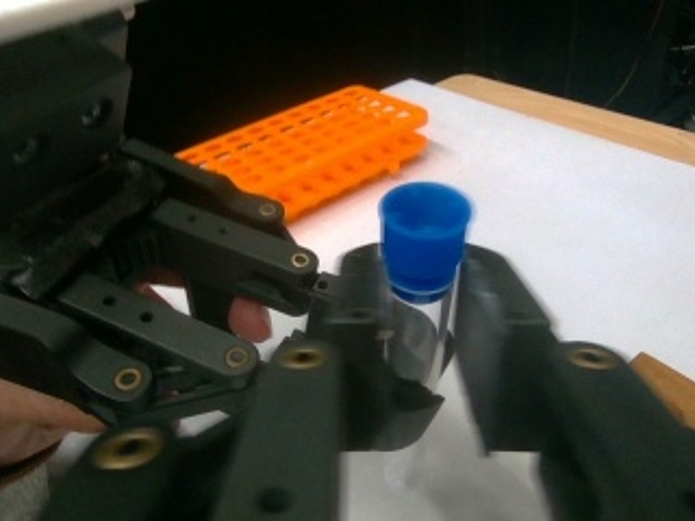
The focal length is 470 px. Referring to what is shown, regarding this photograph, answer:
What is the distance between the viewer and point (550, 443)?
0.067 m

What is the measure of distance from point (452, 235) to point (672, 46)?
1714mm

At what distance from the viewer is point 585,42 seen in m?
1.369

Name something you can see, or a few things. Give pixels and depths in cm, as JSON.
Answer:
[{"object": "blue cap", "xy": [424, 242], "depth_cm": 7.0}]

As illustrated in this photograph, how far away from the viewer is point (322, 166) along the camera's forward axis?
0.392m

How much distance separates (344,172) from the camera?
0.418 meters

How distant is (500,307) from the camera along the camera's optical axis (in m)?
0.077

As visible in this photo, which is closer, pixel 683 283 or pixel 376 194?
pixel 683 283

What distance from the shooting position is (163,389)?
0.363 feet

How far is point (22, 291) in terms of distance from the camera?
0.361 ft

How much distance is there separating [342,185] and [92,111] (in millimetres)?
299

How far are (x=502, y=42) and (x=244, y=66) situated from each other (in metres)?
0.898

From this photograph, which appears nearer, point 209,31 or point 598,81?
point 209,31

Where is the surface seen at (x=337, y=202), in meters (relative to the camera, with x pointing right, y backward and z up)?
(-0.008, -0.422, 0.051)

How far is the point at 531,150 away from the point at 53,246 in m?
0.416

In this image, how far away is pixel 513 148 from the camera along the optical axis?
1.461 ft

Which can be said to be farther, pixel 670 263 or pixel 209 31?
pixel 209 31

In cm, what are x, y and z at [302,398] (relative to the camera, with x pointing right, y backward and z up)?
(-0.6, -6.2, -1.8)
